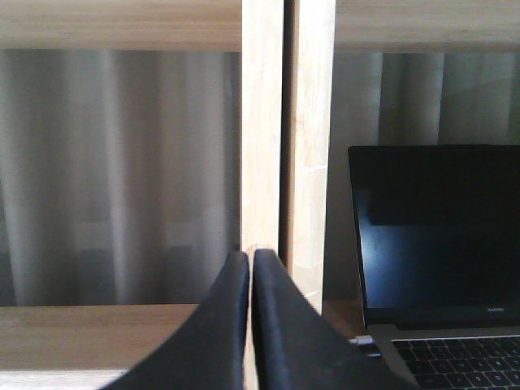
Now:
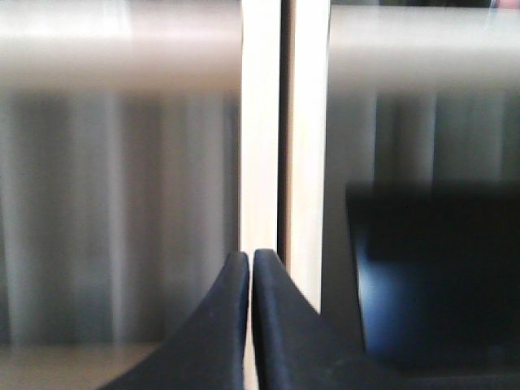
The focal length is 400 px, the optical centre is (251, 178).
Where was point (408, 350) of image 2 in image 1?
[408, 308]
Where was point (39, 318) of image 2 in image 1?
[42, 278]
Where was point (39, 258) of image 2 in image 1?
[39, 220]
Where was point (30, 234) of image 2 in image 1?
[29, 196]
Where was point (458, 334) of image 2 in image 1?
[459, 292]
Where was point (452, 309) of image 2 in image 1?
[454, 267]
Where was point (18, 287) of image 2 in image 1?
[19, 248]
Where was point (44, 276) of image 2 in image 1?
[45, 238]
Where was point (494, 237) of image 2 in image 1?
[499, 196]
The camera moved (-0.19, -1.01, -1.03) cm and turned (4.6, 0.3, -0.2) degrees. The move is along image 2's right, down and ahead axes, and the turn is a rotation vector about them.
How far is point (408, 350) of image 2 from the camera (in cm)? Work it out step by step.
In image 1: (408, 308)
Lens distortion: small
Without the rotation = (408, 308) rotated by (-4.6, -0.3, 0.2) degrees = (410, 345)
Disparity in y = 345 − 350 = -5 px, too small to triangulate
Depth ≈ 44.6 cm
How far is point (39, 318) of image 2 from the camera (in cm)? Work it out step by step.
In image 1: (42, 278)
Lens distortion: small
Without the rotation = (42, 278) rotated by (-4.6, -0.3, 0.2) degrees = (34, 312)
Disparity in y = 312 − 318 = -6 px, too small to triangulate
Depth ≈ 54.5 cm
